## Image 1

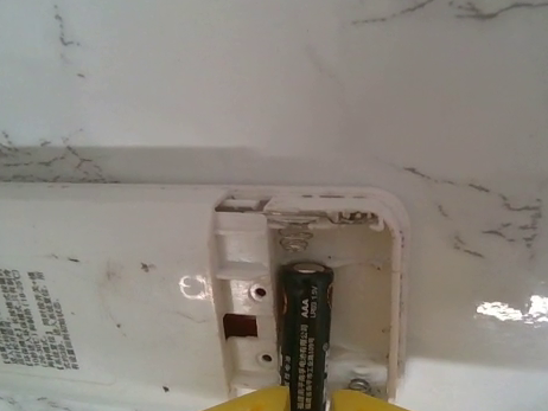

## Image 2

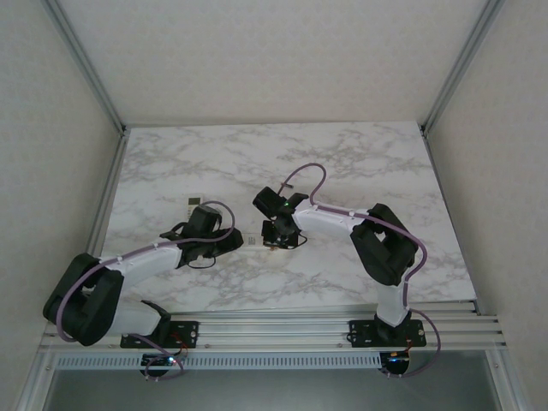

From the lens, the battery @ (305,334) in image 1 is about 91 millimeters away.
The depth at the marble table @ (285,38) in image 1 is 89 millimeters.
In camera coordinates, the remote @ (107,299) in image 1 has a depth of 98 millimeters.
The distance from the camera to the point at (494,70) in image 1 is 80 millimeters.
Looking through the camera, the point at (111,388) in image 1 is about 107 millimeters away.
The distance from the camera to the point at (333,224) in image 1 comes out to 88 millimeters.
